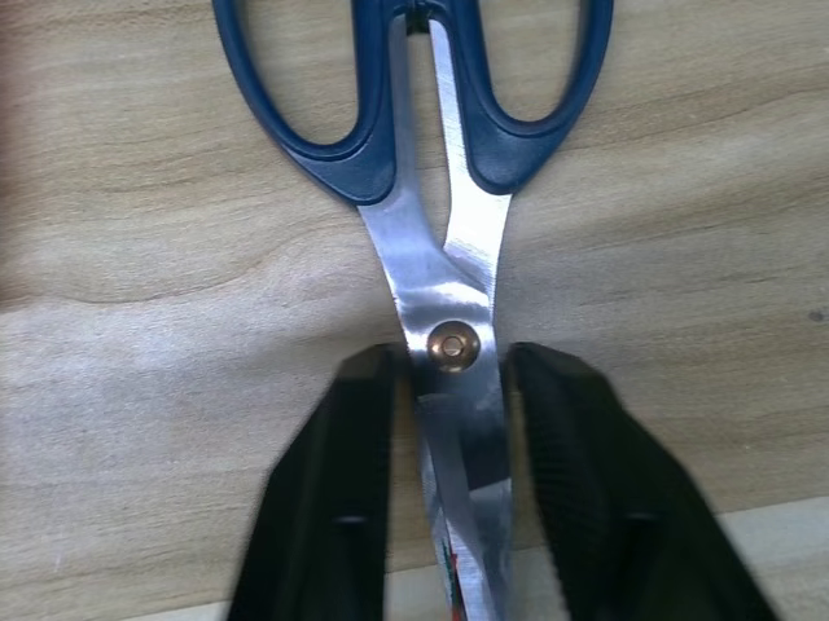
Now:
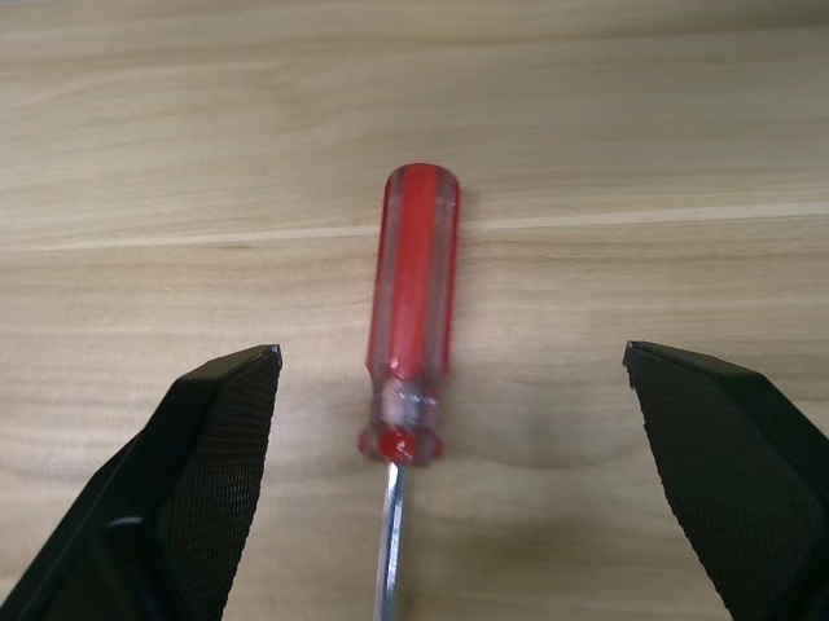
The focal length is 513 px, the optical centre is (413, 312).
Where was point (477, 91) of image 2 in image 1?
out of view
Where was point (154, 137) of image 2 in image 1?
out of view
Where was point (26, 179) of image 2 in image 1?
out of view
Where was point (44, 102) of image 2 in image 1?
out of view
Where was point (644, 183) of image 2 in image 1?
out of view
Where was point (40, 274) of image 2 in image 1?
out of view
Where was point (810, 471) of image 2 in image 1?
on the gripper
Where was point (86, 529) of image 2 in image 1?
on the gripper
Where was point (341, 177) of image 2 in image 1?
out of view
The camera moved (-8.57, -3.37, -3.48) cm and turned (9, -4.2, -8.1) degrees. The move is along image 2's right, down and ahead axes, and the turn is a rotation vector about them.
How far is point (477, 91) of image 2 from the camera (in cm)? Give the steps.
Match in image 1: out of view, so can't triangulate
Depth ≈ 17.4 cm
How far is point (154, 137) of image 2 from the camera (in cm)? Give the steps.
Match in image 1: out of view, so can't triangulate
Depth ≈ 18.1 cm
